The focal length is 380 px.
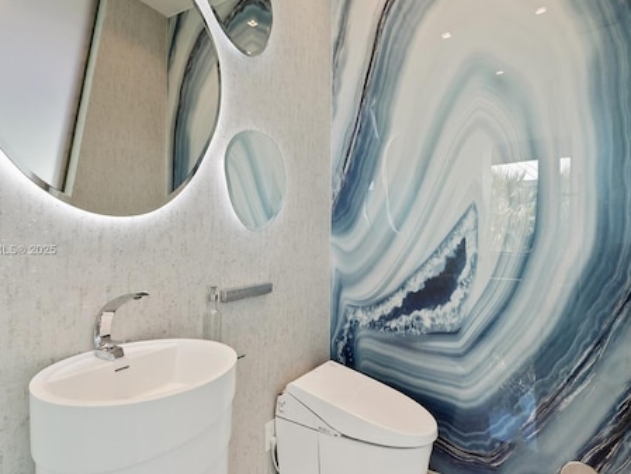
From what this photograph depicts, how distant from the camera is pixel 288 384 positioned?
1.63 m

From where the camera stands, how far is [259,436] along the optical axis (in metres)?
1.58

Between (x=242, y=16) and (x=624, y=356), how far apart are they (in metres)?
2.03

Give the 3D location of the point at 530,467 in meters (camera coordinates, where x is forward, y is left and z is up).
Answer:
(1.59, -0.95, -1.02)

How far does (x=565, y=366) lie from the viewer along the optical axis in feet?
5.07

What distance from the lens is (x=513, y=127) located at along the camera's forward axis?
1.67 m

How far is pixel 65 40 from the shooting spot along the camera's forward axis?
102cm

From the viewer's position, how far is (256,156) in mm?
1579

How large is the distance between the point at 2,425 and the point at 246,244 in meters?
0.89

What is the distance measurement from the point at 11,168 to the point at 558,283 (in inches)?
74.6

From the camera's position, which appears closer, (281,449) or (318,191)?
(281,449)

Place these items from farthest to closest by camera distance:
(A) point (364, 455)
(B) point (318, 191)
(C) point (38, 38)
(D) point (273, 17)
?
(B) point (318, 191) > (D) point (273, 17) > (A) point (364, 455) > (C) point (38, 38)

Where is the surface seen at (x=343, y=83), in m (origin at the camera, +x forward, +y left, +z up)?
(2.11, -0.16, 0.84)

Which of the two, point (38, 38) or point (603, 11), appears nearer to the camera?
point (38, 38)

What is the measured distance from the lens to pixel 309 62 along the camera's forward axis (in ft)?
6.37

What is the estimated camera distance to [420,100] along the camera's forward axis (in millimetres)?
1888

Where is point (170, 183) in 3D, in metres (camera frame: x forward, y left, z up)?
(1.25, 0.47, 0.17)

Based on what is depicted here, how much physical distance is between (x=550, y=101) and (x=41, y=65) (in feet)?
5.92

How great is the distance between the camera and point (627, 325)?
1448mm

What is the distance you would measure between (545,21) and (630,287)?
116 cm

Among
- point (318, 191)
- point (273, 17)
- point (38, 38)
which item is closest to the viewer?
point (38, 38)

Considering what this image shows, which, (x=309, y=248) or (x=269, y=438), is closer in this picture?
(x=269, y=438)

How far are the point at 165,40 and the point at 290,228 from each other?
88cm
